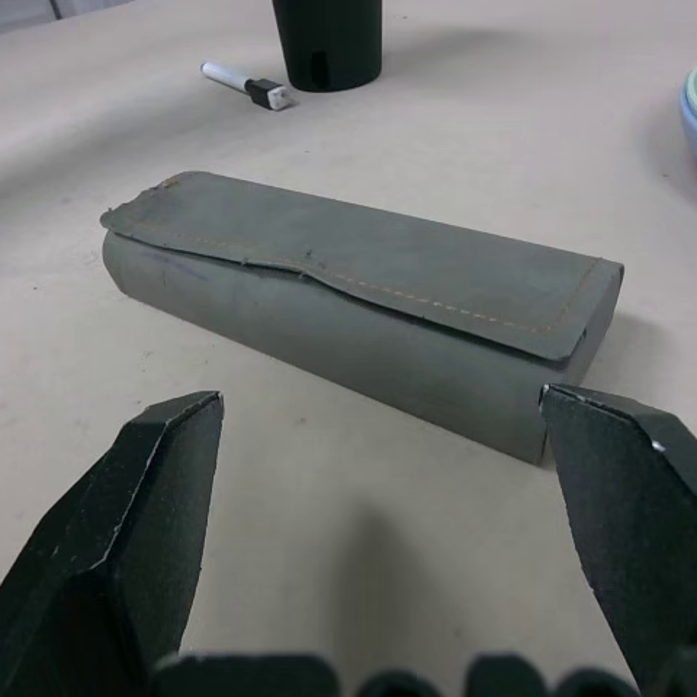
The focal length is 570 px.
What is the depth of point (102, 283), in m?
0.216
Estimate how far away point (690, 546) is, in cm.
6.4
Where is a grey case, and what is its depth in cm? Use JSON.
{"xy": [447, 323], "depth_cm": 12.6}
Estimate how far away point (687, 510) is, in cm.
6.4
